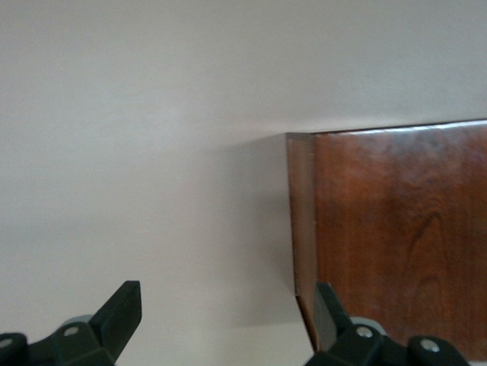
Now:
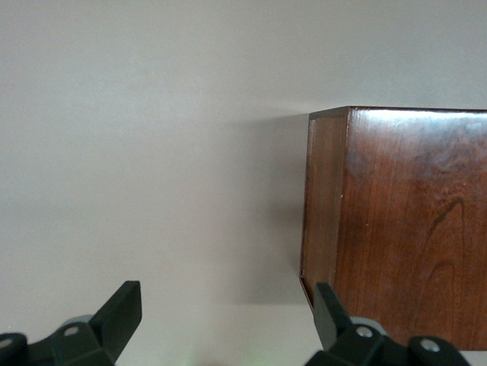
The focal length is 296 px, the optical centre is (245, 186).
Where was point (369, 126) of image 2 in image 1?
[333, 151]
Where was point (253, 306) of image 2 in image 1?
[251, 327]
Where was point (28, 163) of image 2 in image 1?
[17, 210]
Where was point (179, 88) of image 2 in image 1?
[154, 122]
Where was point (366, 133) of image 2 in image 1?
[331, 157]
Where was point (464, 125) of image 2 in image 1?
[431, 140]
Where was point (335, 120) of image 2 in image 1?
[304, 144]
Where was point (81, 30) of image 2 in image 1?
[54, 77]
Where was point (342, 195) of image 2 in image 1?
[315, 221]
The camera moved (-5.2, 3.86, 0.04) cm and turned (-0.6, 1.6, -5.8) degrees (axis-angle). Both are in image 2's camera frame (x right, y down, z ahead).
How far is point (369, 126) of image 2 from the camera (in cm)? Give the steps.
In image 1: (333, 151)
Lens distortion: small
With the camera's turn undone = (333, 151) rotated by (0.6, -1.6, 5.8) degrees = (327, 157)
Shift in x = 327 − 369 = -42 px
Pixels from centre = 327 − 245 = 82 px
Depth = (focal length × move right − pixels from centre × move ahead) / shift = (296 × (-5.2) − 82 × 0.04) / (-42) = (-1539.2 − 3.28) / (-42) = -1542.48 / (-42) = 36.7 cm
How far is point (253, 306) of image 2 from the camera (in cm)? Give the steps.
In image 1: (251, 327)
Lens distortion: small
With the camera's turn undone = (251, 327) rotated by (0.6, -1.6, 5.8) degrees = (229, 323)
Shift in x = 229 − 253 = -24 px
Pixels from centre = 229 − 245 = -16 px
Depth = (focal length × move right − pixels from centre × move ahead) / shift = (296 × (-5.2) − (-16) × 0.04) / (-24) = (-1539.2 − (-0.64)) / (-24) = -1538.56 / (-24) = 64.1 cm
